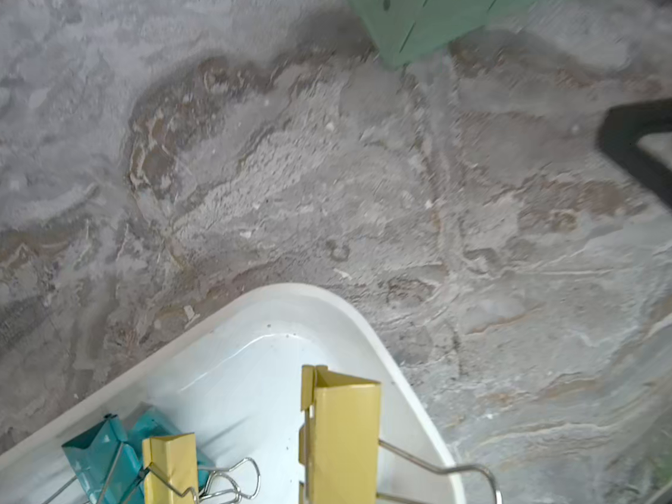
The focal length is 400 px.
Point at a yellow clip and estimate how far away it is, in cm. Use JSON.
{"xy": [169, 453], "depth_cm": 20.2}
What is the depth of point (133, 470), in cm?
20.0
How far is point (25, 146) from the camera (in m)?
0.244
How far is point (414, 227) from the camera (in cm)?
28.4
